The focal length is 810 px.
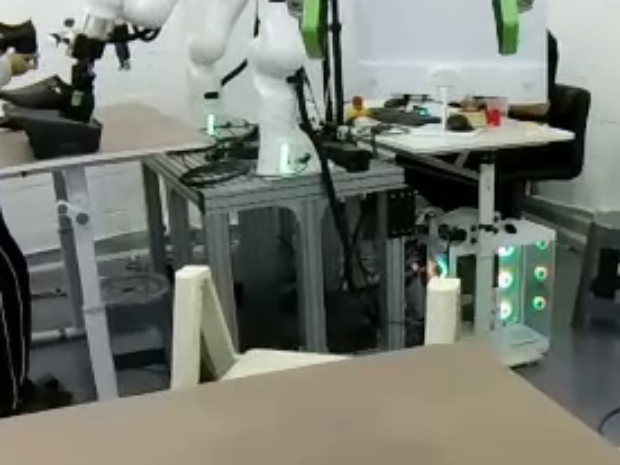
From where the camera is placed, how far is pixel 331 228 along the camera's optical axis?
2.726 m

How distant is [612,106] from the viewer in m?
3.556

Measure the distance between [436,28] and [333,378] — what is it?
209.8 centimetres

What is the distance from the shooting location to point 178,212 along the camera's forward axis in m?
2.781

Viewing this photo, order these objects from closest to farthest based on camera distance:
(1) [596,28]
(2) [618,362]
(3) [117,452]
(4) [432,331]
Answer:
(3) [117,452]
(4) [432,331]
(2) [618,362]
(1) [596,28]

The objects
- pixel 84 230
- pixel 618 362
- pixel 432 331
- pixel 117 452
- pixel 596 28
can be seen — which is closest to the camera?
pixel 117 452

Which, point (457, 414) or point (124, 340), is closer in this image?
point (457, 414)

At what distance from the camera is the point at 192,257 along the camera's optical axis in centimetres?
282.8

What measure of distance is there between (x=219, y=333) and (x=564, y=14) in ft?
9.844

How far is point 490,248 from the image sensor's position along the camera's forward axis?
8.931ft

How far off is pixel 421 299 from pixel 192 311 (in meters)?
1.742

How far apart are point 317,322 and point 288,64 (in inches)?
30.84

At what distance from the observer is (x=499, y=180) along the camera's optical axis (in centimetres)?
307.6

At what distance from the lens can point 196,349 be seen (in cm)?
120.4

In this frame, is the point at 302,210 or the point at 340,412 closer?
the point at 340,412

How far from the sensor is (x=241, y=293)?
9.434 feet

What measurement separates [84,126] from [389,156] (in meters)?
0.958

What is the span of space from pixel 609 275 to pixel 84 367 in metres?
2.149

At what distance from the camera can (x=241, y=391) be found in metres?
0.703

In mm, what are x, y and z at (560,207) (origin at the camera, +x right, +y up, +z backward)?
(1259, 141, -3988)

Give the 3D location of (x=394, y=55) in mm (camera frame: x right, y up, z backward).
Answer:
(284, 609, -2734)

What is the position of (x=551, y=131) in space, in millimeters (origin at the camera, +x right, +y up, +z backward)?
(799, 347, -2628)

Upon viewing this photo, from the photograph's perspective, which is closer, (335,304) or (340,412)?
(340,412)
